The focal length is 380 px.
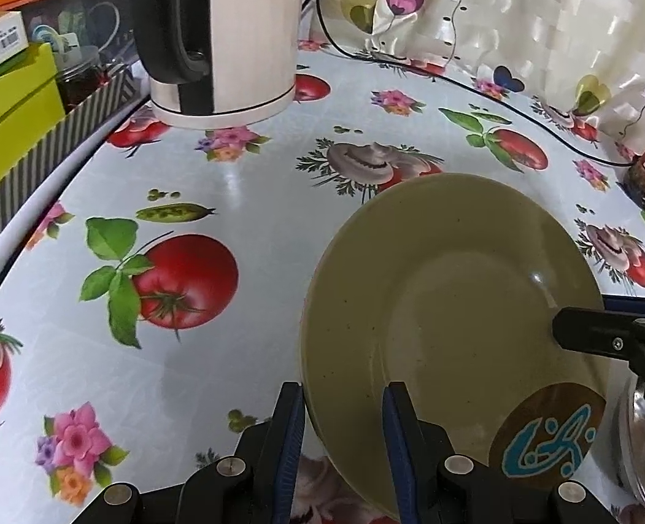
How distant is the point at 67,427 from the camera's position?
0.156 metres

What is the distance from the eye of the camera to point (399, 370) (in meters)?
0.134

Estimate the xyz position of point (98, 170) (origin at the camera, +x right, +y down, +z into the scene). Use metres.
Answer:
(-0.185, -0.080, 0.268)

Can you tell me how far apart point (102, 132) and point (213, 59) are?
0.150 metres

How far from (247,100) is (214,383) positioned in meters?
0.231

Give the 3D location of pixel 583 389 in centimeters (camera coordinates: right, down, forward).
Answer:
(11.9, 5.5, 13.5)

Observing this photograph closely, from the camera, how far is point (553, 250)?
0.158m

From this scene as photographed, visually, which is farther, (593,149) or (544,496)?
(593,149)

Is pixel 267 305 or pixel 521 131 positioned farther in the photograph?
pixel 521 131

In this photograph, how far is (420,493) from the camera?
6.7cm

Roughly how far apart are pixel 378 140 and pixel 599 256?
225 millimetres

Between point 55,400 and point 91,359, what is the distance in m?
0.034

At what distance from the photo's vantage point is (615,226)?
0.304 m

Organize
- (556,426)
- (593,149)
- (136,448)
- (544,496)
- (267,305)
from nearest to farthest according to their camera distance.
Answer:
(544,496) → (556,426) → (136,448) → (267,305) → (593,149)

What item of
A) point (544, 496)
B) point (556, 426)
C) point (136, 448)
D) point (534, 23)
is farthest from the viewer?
point (534, 23)

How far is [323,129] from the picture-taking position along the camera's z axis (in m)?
0.321

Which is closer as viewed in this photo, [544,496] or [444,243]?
[544,496]

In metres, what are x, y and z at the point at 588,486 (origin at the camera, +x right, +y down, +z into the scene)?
(0.162, 0.133, 0.157)

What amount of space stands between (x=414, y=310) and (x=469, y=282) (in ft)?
0.097

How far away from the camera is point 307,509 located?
0.492 ft

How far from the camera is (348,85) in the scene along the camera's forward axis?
0.381 m

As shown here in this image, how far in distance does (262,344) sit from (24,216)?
0.792 ft

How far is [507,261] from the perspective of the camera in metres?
0.158
